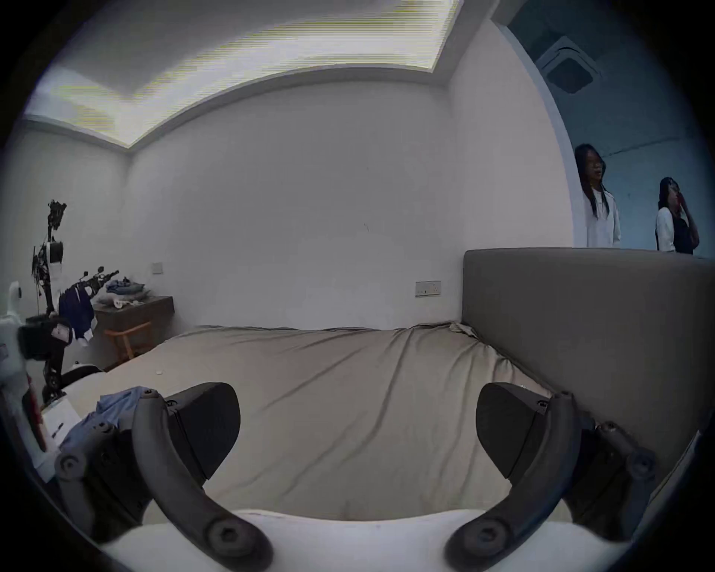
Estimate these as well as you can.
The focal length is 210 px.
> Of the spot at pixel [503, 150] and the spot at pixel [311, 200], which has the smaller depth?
the spot at pixel [503, 150]
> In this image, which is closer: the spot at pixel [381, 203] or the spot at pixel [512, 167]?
the spot at pixel [512, 167]
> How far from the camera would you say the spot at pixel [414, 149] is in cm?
118.3cm
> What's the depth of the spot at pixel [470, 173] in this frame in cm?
119.3cm
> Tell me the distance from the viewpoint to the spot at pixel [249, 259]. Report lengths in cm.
130.0cm
